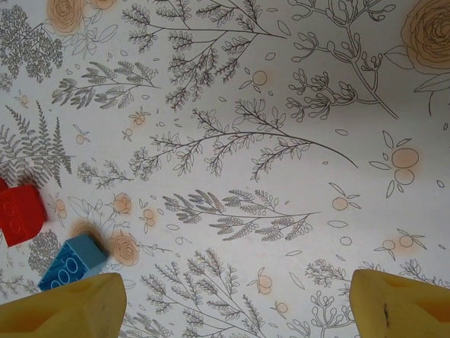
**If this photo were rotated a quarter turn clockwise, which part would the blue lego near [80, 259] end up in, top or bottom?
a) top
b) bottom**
a)

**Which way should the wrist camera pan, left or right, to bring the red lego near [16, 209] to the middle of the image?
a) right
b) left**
b)

